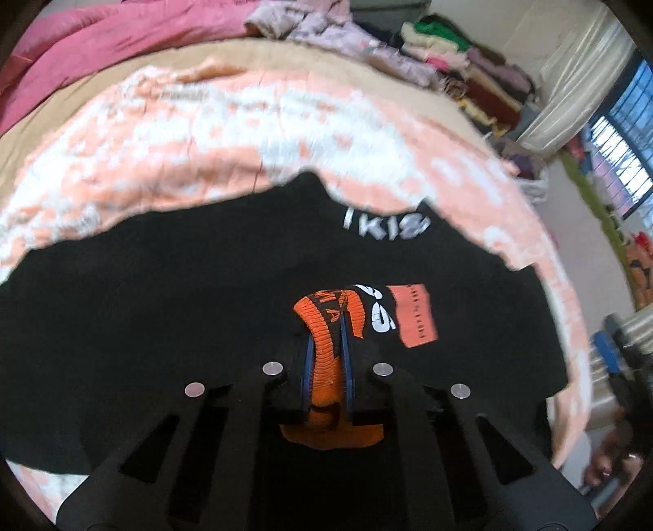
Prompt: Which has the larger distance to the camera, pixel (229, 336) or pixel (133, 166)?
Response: That's pixel (133, 166).

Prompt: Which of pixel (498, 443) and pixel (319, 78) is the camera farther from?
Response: Pixel (319, 78) is further.

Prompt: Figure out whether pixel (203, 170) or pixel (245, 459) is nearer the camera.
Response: Going with pixel (245, 459).

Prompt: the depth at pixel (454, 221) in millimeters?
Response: Its depth is about 276 millimetres.

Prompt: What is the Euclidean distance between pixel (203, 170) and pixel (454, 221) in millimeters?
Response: Looks like 275 millimetres.

